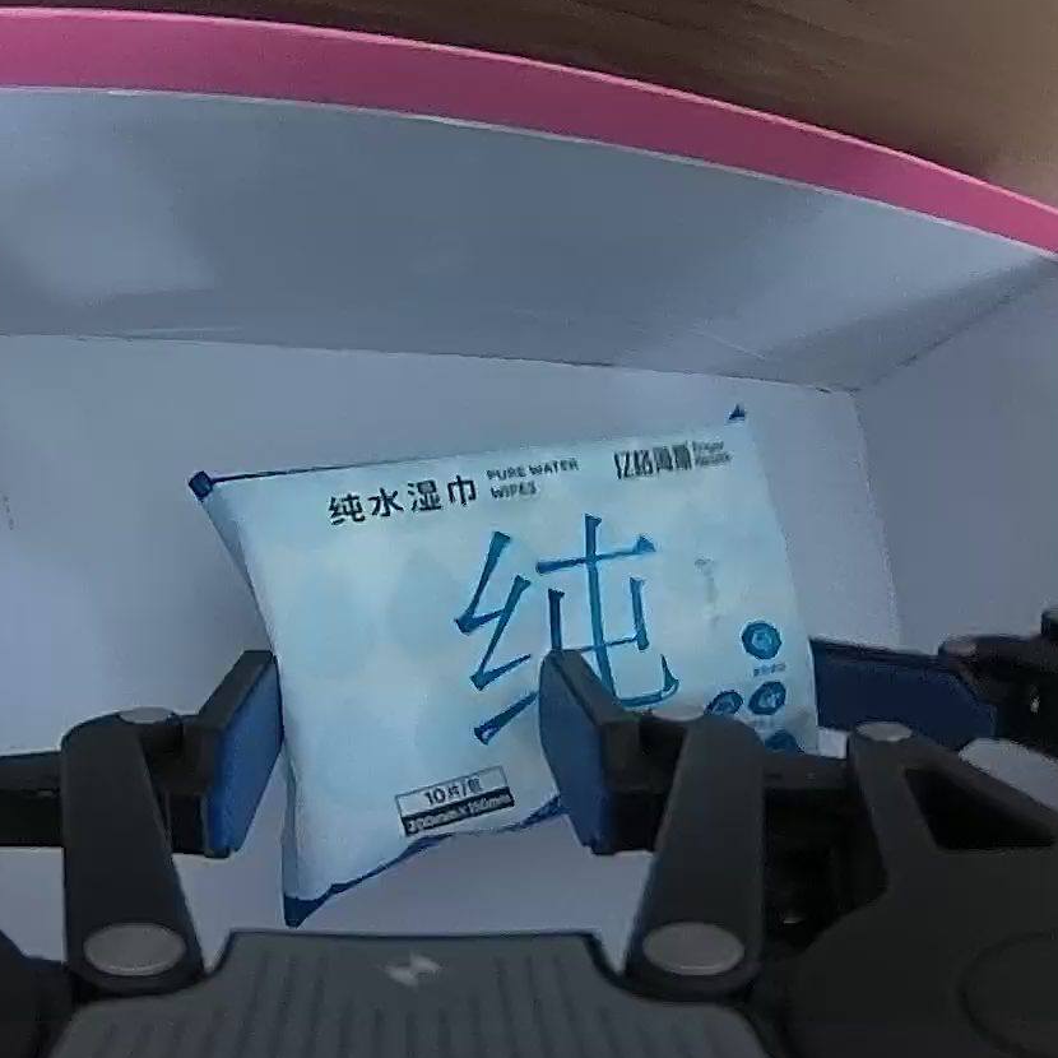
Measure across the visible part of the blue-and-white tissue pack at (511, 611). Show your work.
Actual size ≈ 6.3 cm
Opposite edges: (477, 453), (554, 812)
Apparent size = √((554 - 477)² + (812 - 453)²) = 367 px
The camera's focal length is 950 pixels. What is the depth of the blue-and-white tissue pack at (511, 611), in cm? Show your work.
Distance from the camera = focal length × actual size / apparent size = 950 × 6.3 / 367 = 16.3 cm
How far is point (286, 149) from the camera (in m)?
0.16
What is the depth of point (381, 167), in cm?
16.5
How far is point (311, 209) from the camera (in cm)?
17.6
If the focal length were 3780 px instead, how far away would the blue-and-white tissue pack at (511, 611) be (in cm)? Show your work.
Distance from the camera = focal length × actual size / apparent size = 3780 × 6.3 / 367 = 64.9 cm
